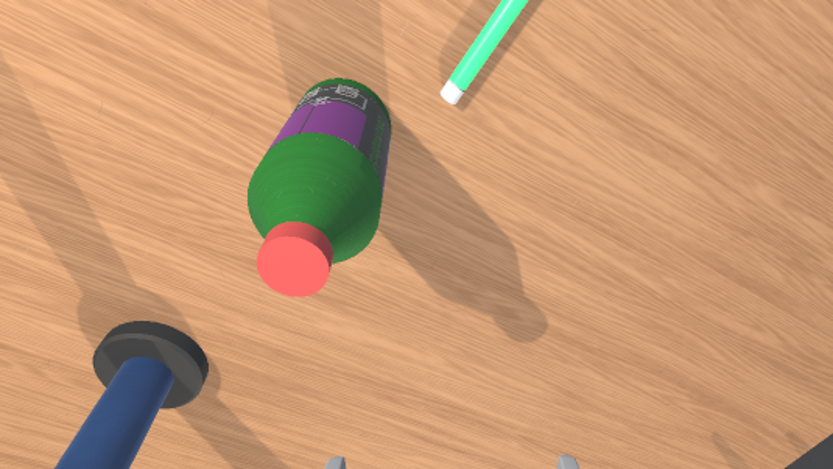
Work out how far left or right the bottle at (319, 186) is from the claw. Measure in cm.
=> left 6.0 cm
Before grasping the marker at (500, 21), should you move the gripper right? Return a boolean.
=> true
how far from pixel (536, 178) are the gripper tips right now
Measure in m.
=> 0.323 m
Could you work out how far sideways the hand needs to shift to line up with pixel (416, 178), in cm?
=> left 2.5 cm
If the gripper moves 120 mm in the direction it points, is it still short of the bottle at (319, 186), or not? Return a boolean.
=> true
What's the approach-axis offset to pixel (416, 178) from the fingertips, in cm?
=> 30.8 cm
